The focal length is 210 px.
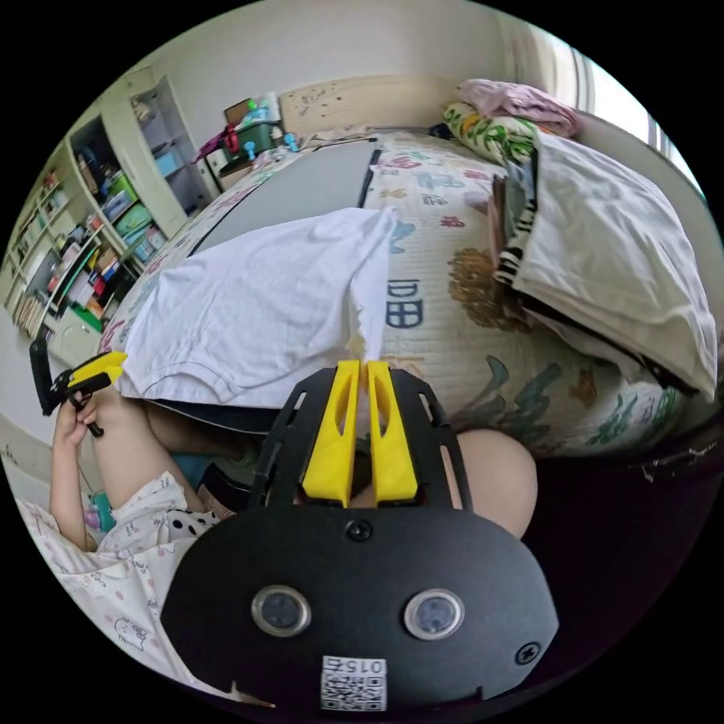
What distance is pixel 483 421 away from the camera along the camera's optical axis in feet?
0.977

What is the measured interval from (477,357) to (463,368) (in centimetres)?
3.0

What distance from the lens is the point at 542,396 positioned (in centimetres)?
27.2

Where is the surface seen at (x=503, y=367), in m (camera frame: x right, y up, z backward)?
(0.214, 0.005, -0.283)

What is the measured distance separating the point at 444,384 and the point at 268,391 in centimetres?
25.5

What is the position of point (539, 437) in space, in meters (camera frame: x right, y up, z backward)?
(0.316, -0.120, -0.290)

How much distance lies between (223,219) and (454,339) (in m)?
1.039

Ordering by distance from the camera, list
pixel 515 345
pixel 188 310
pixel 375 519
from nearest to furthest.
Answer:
pixel 375 519, pixel 515 345, pixel 188 310

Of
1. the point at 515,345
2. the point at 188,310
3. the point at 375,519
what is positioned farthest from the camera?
the point at 188,310

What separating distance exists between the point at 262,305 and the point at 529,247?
17.06 inches

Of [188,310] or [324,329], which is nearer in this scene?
[324,329]

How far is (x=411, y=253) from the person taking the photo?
0.396m

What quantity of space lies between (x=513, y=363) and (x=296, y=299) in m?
0.378

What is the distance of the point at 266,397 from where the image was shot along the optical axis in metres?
0.284

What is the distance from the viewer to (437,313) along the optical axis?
0.322 m

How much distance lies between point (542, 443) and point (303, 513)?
437mm

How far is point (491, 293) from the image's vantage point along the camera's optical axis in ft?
1.088

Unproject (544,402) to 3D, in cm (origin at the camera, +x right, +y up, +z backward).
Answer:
(29.9, -5.2, -27.1)

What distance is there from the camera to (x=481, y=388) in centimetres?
28.4

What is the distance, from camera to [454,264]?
368mm

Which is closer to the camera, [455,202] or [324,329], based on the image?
[324,329]

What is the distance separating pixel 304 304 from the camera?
34.5cm

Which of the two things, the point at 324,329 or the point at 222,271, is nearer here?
the point at 324,329
